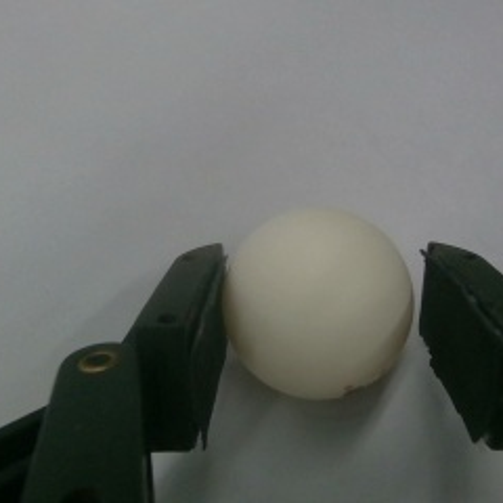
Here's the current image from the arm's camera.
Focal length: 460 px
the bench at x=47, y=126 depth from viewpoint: 148 millimetres
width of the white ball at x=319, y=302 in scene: 32 millimetres
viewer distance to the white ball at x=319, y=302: 71 millimetres
